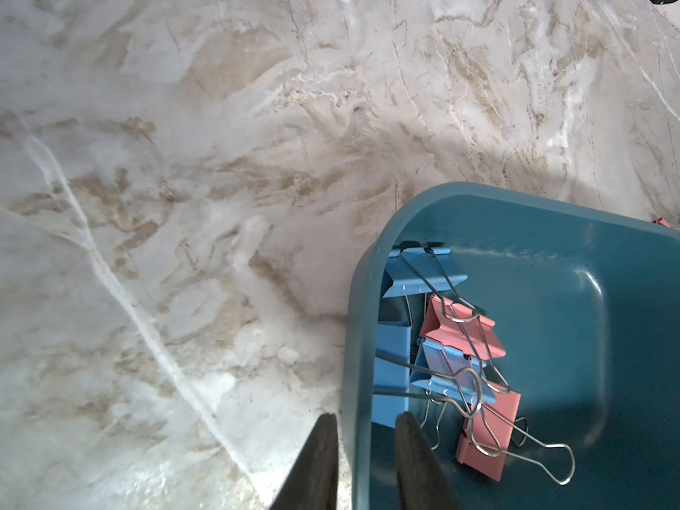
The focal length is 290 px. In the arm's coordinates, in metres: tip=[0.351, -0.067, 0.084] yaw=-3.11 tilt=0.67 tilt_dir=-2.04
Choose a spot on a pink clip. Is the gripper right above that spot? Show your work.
Pink clip: pixel (439, 328)
Spot straight below the gripper: (322, 370)
Gap right in the image ~ 0.064 m
Gap up in the image ~ 0.021 m
Image right, in the arm's axes = (cos(yaw), sin(yaw)) = (cos(-3.11), sin(-3.11)) = (-1.000, -0.032)
Image up, in the arm's axes = (-sin(yaw), cos(yaw)) = (0.032, -1.000)
Move = gap right * image right + gap up * image up = 0.064 * (-1.000, -0.032) + 0.021 * (0.032, -1.000) = (-0.063, -0.023) m
Goal = tip + move = (0.351, -0.067) + (-0.063, -0.023) = (0.288, -0.090) m
Length of the move = sqrt((-0.063)**2 + (-0.023)**2) = 0.067 m
Lined up (within 0.02 m)? 0.067 >= 0.02, so no
